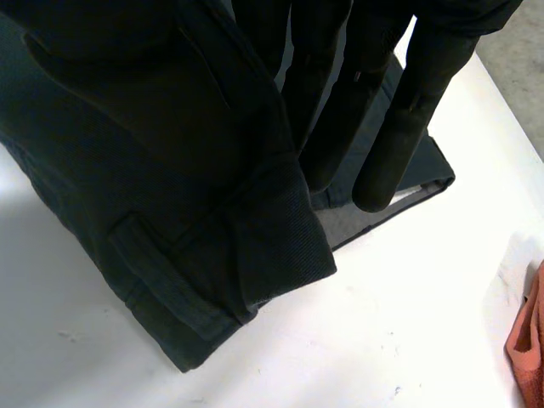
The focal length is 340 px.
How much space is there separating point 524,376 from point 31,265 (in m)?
0.364

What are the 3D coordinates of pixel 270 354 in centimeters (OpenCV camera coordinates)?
(0.1, 8.1, 17.7)

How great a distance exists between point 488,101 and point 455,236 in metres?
0.354

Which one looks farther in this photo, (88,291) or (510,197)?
(510,197)

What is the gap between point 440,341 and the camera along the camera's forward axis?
25.5cm

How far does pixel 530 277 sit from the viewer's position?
1.253ft

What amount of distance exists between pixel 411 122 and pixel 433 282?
8.23 inches

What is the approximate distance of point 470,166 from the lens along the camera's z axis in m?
0.407

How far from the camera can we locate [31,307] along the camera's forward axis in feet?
0.432

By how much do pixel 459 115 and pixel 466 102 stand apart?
0.054 meters

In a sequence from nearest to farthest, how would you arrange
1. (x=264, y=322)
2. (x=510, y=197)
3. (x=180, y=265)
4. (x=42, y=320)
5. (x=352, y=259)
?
(x=180, y=265) < (x=42, y=320) < (x=264, y=322) < (x=352, y=259) < (x=510, y=197)

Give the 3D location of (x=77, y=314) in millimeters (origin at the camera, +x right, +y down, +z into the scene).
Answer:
(-80, 47, 139)

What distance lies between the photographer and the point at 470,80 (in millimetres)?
541

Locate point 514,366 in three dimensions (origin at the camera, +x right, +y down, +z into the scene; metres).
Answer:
(0.212, 0.143, 0.287)

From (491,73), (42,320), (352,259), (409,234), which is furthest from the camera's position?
(491,73)

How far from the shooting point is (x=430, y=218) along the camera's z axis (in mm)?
312

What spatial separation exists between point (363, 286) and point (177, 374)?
13.7 cm

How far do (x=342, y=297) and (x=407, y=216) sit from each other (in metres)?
0.116

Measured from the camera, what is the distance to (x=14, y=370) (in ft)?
0.401

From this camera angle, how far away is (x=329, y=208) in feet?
0.783

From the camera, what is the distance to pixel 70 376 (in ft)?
0.426

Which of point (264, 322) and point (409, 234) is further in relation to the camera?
point (409, 234)
